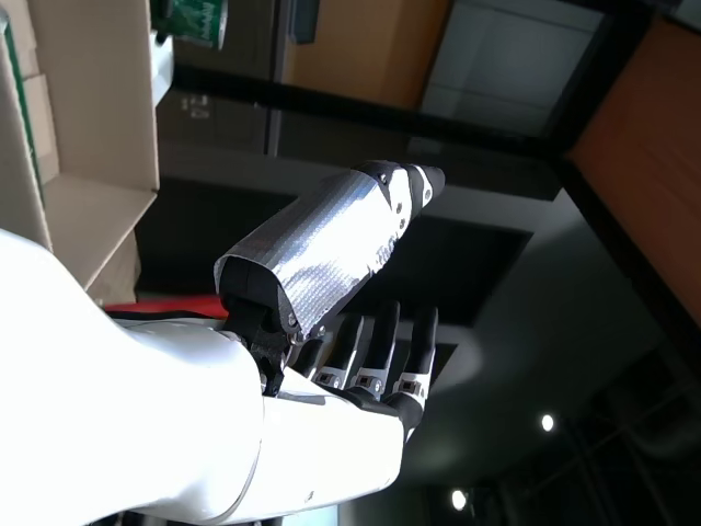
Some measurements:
**pixel x=628, y=312 or pixel x=366, y=138 nearer to camera**
pixel x=366, y=138

**Estimate the camera's range to pixel x=305, y=103. Measure in meters. Just the number.**
0.80

**between pixel x=55, y=45 and pixel x=483, y=300 which is further from camera**
pixel x=483, y=300

**Give me the range from the camera to pixel x=510, y=385. Measure in meters. Just the number.**
3.88

**How far is pixel x=628, y=312 located from pixel x=366, y=138 (meters)? Just the number.**
2.38

**Is distance camera to pixel x=509, y=263 smaller than 1.6 m?**
No.

**Could you work out the distance between pixel x=510, y=385 and pixel x=483, y=300 (meters)? Just the number.**
1.21

